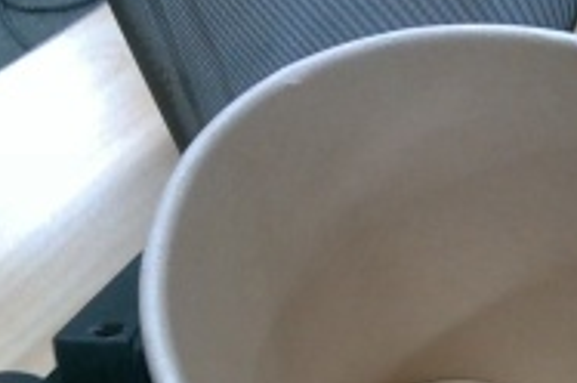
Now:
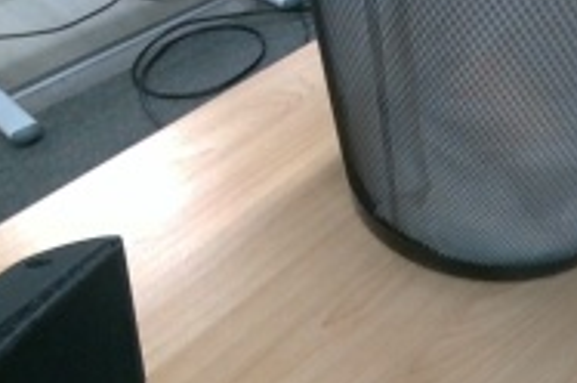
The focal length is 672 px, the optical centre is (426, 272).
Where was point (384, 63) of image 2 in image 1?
[181, 47]
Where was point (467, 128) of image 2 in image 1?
hidden
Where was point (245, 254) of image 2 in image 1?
[67, 256]
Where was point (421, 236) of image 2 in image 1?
hidden
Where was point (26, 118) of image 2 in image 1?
out of view
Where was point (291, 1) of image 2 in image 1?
out of view
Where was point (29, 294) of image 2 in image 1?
on the gripper
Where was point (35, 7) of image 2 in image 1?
out of view
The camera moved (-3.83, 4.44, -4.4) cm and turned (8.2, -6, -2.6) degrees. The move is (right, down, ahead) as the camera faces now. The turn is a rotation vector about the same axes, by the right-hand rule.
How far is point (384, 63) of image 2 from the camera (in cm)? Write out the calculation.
In image 1: (181, 47)
Lens distortion: small
Corrected for the turn = (181, 47) rotated by (-8.2, 6, 2.6) degrees = (273, 146)
Disparity in x = 273 − 384 = -111 px
Pixels from centre = 273 − 426 = -153 px
Depth = (focal length × move right − pixels from centre × move ahead) / disparity = (672 × (-3.83) − (-153) × (-4.4)) / (-111) = (-2573.76 − 673.2) / (-111) = -3246.96 / (-111) = 29.3 cm
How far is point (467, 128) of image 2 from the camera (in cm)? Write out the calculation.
In image 1: hidden, so can't triangulate
Depth ≈ 30.2 cm
